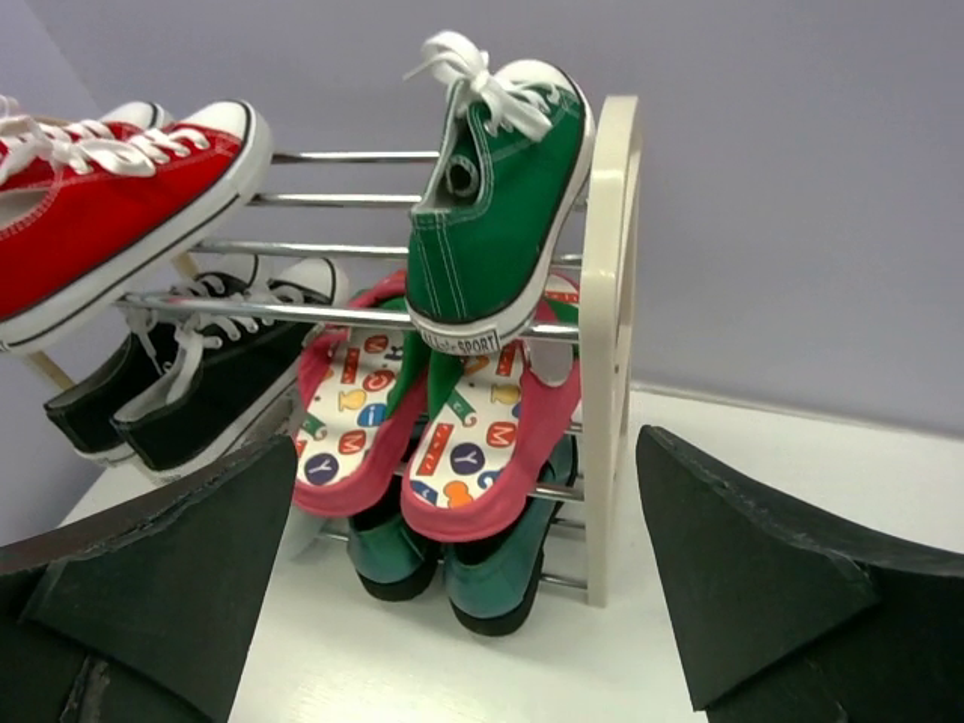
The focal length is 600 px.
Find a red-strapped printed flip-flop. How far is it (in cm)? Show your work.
Location: (497, 425)
Endpoints: (428, 426), (550, 454)
Span in the image = sqrt((550 - 428)^2 + (454 - 426)^2) = 125 px
Actual span ≈ 8.7 cm
Distance from the camera = focal length * actual span / span in the image = 600 * 8.7 / 125 = 41.8 cm
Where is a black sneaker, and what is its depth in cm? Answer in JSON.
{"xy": [226, 395], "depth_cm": 46.7}
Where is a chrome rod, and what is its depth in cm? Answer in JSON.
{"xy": [161, 302], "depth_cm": 36.3}
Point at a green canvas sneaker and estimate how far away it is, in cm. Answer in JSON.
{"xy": [509, 173], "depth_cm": 30.2}
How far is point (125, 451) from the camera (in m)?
0.48
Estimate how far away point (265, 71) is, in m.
0.58
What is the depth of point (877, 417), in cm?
62.4
